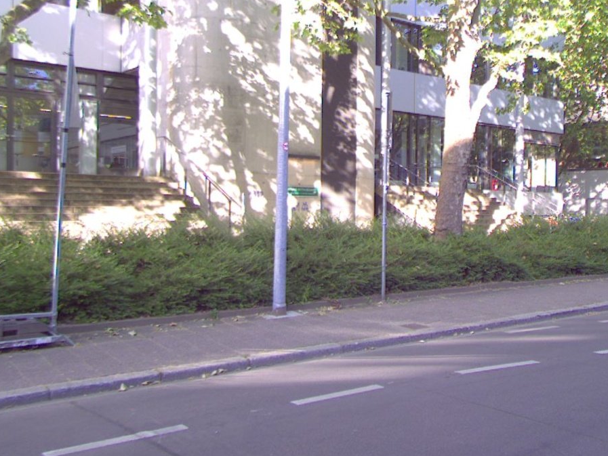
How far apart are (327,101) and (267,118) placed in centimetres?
218

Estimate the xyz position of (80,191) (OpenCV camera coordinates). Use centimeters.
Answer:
(-506, -81, 1585)

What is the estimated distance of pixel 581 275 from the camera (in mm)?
13962

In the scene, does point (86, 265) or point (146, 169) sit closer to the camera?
point (86, 265)

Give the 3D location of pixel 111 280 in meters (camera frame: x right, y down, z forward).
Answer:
(-2.32, 0.61, 8.46)

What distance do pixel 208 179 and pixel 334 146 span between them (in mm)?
4167

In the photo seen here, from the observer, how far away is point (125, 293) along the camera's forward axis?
8.61 m

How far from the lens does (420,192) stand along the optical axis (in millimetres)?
22797

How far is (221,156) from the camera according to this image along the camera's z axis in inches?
716

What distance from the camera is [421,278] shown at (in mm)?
11385

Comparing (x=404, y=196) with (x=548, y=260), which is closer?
(x=548, y=260)

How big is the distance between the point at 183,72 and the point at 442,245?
9.37 meters

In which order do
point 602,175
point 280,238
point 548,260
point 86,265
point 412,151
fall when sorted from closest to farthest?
point 86,265
point 280,238
point 548,260
point 412,151
point 602,175

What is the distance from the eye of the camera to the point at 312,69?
19.6 meters

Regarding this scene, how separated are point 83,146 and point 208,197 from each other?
5987 mm

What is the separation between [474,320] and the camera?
30.2 ft

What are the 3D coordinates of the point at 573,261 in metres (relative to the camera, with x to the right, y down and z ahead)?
(5.71, 0.69, 13.84)

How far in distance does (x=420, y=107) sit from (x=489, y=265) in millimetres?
17334

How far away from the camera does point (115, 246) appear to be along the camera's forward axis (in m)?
9.75

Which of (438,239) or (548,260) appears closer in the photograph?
(438,239)

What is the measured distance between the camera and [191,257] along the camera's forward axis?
1011cm

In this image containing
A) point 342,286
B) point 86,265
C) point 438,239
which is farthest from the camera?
point 438,239

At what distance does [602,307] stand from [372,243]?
403 cm
